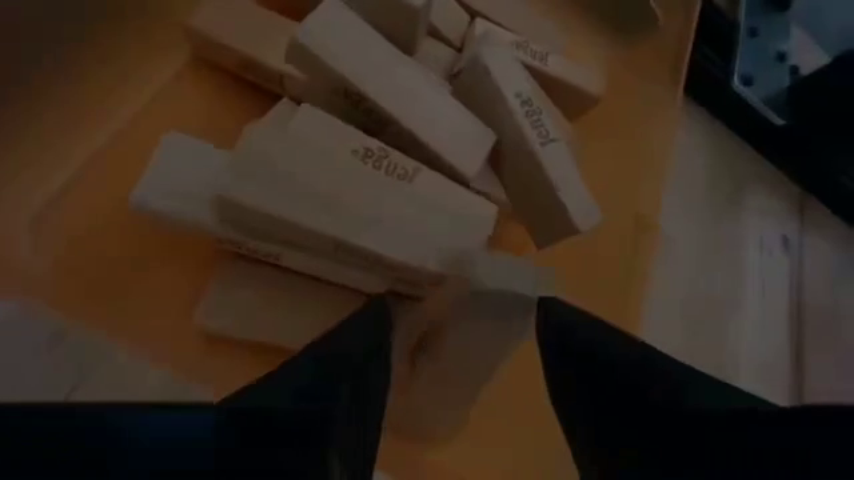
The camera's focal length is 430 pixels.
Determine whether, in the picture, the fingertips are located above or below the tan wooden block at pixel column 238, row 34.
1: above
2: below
2
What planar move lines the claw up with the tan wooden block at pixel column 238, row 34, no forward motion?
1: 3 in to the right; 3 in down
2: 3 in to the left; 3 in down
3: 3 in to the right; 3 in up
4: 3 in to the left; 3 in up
4
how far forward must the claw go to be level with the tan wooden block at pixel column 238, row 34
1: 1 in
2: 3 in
2
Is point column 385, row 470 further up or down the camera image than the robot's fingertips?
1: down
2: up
1
